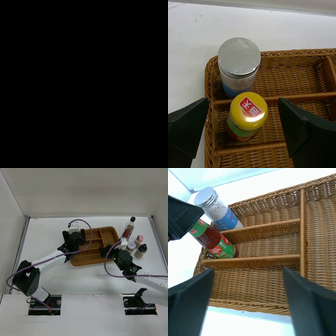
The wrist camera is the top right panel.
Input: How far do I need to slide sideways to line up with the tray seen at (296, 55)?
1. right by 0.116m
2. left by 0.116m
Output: 1
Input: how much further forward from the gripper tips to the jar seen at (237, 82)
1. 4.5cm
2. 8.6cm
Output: 1
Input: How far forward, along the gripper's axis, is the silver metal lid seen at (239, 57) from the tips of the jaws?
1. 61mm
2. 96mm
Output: 1
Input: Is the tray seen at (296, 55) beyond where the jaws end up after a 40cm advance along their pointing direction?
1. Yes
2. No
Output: 2
